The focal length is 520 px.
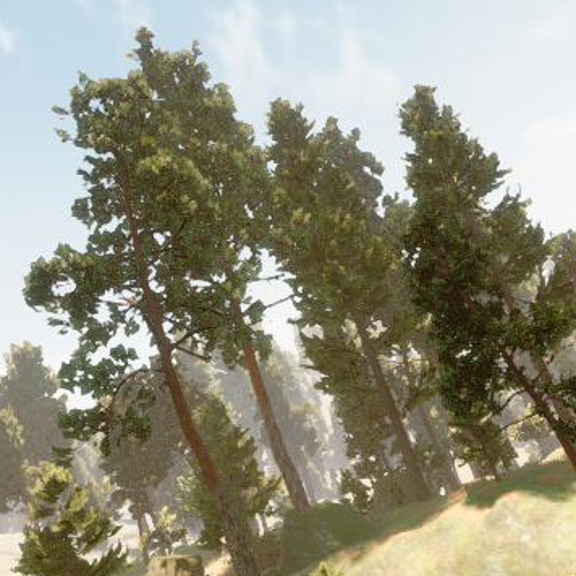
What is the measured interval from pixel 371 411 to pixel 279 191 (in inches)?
1167

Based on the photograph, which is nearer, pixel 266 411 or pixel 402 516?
pixel 402 516

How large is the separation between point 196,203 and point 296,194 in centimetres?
2085

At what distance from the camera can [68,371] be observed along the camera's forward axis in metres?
37.2

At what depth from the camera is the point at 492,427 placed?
43.8 meters

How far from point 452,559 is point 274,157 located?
47978mm

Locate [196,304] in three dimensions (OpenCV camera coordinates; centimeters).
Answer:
(-733, 129, 4171)

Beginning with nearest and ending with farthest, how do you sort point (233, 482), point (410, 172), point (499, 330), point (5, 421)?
point (499, 330) < point (410, 172) < point (233, 482) < point (5, 421)

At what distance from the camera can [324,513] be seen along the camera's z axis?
51.8 metres

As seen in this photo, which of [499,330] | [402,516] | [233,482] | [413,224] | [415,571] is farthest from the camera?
[233,482]

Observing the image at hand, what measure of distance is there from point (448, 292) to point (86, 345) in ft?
101

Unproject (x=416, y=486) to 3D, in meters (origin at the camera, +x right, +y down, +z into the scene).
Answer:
(13.19, 20.19, 52.97)

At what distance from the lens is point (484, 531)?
38.1 m

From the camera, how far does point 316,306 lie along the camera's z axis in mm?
62262

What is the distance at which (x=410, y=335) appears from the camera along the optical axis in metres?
57.9

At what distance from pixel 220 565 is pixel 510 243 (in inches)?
1983

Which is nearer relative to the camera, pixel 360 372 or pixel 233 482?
pixel 360 372

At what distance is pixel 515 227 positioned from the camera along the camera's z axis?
4864cm

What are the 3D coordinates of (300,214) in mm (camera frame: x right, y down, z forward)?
(1280, -7740, 53702)

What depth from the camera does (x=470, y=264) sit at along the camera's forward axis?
101 ft

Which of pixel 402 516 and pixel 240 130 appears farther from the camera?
pixel 240 130

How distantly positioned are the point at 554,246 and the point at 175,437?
53.7 metres

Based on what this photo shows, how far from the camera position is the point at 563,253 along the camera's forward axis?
2470 inches
